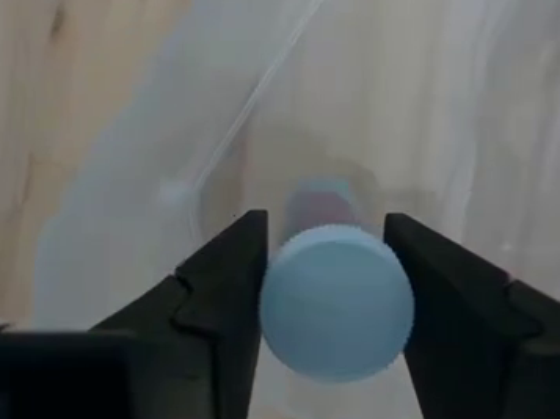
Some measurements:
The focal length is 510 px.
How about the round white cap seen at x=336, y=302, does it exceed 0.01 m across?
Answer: yes
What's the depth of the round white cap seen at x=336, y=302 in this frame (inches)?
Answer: 3.1
